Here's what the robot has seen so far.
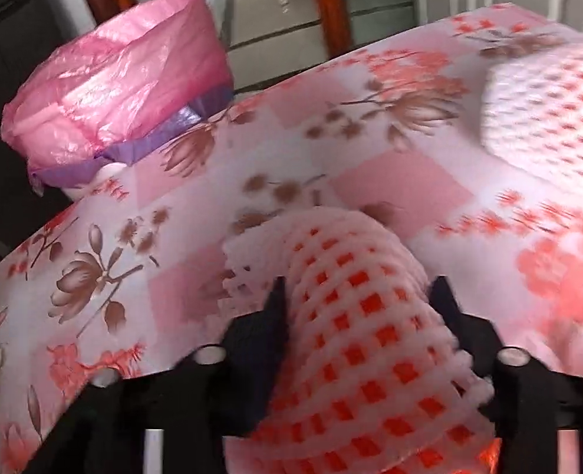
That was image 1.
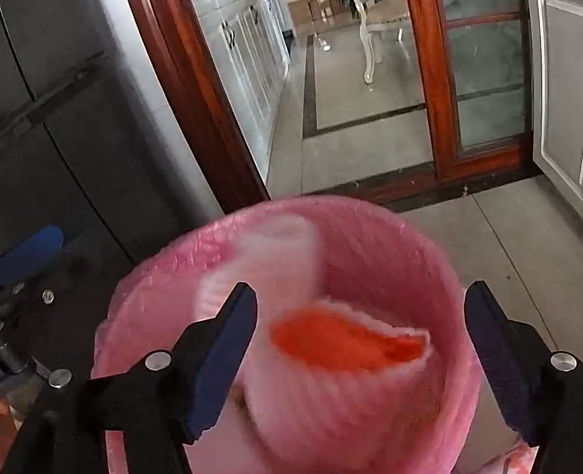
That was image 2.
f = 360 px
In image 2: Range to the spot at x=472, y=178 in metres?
Roughly 1.192 metres from the viewpoint.
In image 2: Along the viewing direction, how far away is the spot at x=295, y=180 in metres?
Somewhere near 1.609 metres.
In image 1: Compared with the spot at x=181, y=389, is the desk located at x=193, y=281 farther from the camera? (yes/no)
yes
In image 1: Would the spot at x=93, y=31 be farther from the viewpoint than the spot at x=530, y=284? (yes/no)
yes
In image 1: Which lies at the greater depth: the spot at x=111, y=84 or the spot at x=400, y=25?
The spot at x=400, y=25, I'd say.
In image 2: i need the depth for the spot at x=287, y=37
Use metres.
The depth is 3.769 metres.
